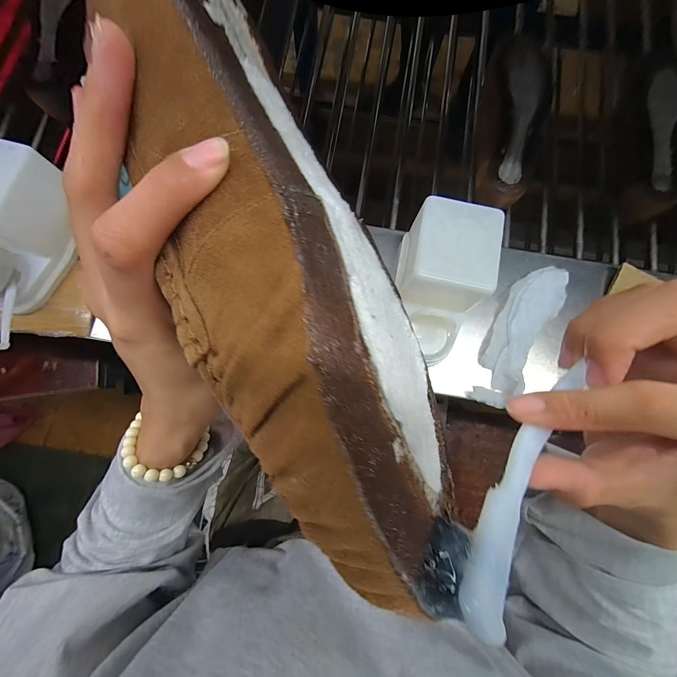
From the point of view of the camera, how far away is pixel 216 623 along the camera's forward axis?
0.180 m

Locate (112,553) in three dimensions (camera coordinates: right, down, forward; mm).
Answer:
(-160, 152, 206)

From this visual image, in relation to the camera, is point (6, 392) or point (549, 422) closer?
point (549, 422)

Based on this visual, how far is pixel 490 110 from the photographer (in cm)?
47.7

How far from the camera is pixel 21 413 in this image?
111.4 centimetres

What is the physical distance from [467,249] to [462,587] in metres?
0.329

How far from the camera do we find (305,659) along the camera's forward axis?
0.169 meters

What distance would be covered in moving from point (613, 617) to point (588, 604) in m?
0.015

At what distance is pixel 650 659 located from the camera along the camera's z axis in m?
0.199

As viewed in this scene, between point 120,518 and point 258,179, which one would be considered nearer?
point 258,179

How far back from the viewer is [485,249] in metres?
0.335

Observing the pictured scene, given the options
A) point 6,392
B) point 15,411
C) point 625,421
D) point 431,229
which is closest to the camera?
point 625,421

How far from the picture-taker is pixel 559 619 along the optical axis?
236 mm

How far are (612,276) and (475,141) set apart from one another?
321 mm

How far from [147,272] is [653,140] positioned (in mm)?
742

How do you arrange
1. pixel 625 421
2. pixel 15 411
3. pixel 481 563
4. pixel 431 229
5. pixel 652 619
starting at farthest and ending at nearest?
pixel 15 411 > pixel 431 229 > pixel 652 619 > pixel 625 421 > pixel 481 563

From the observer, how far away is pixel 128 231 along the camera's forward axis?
85 mm

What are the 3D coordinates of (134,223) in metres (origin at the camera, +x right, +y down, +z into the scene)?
(-0.060, -0.034, 0.085)

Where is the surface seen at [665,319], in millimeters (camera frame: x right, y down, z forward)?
(121, -7, 108)

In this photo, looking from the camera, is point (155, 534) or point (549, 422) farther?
point (155, 534)

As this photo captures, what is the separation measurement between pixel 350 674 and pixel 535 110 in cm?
70.0

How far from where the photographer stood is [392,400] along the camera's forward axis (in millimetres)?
97

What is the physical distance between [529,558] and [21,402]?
5.331ft
